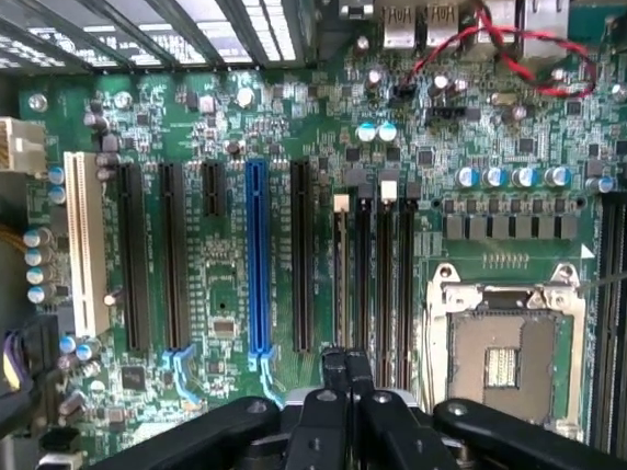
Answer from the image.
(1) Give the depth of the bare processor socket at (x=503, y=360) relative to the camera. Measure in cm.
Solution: 20.7 cm.
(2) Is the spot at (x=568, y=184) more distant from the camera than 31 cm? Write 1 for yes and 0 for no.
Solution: 0
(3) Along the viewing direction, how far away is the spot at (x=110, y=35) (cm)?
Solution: 15.8 cm.
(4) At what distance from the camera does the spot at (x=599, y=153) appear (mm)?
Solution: 198 mm.
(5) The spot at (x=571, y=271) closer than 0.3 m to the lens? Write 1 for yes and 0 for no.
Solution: 1
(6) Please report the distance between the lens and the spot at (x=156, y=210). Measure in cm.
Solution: 20.6 cm.
